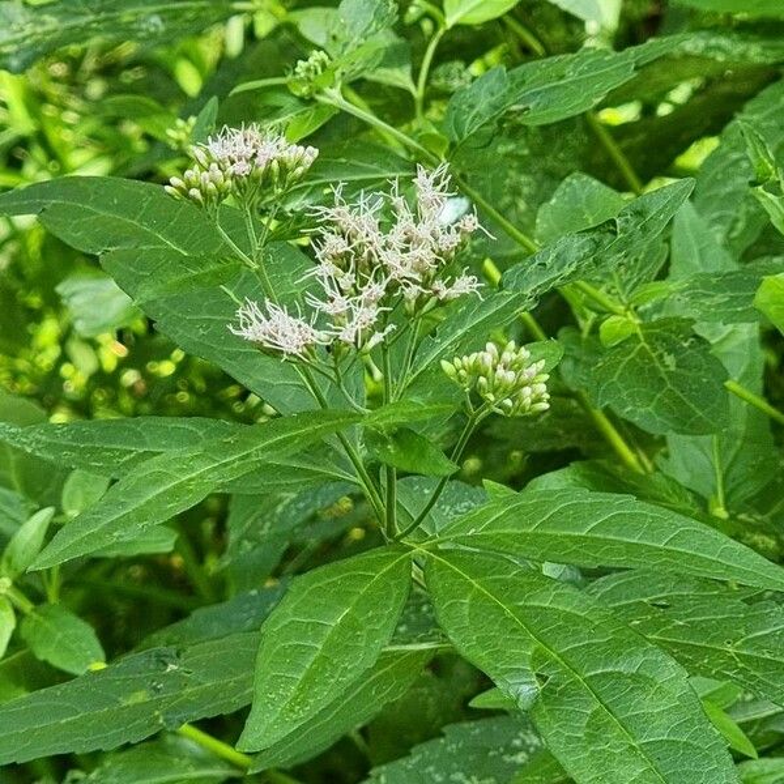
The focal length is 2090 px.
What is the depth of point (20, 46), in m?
0.706
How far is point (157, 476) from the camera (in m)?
0.428
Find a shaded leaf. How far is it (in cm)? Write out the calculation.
Pixel: (324, 639)
Edge pixels: (241, 746), (397, 548)
Size in the image = sqrt((397 - 241)^2 + (746 - 548)^2) = 252 px
Actual size: about 5.2 cm
Distance from the camera = focal length * actual size / size in the image = 2090 * 5.2 / 252 = 43.1 cm
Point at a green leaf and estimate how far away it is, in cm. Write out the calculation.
Pixel: (183, 482)
Edge pixels: (34, 563), (356, 414)
Size in the image = sqrt((356 - 34)^2 + (563 - 414)^2) = 355 px
Actual size: about 7.2 cm
Distance from the camera = focal length * actual size / size in the image = 2090 * 7.2 / 355 = 42.4 cm
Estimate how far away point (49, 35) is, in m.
0.704
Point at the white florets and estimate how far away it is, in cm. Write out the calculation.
Pixel: (373, 267)
Edge pixels: (265, 345), (472, 214)
Size in the image = sqrt((472 - 265)^2 + (345 - 214)^2) = 245 px
Actual size: about 5.5 cm
Distance from the camera = focal length * actual size / size in the image = 2090 * 5.5 / 245 = 46.9 cm
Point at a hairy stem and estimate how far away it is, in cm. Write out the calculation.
Pixel: (390, 469)
Edge pixels: (384, 344), (392, 537)
Size in the image = sqrt((392 - 384)^2 + (537 - 344)^2) = 193 px
Actual size: about 4.3 cm
Distance from the camera = focal length * actual size / size in the image = 2090 * 4.3 / 193 = 46.6 cm
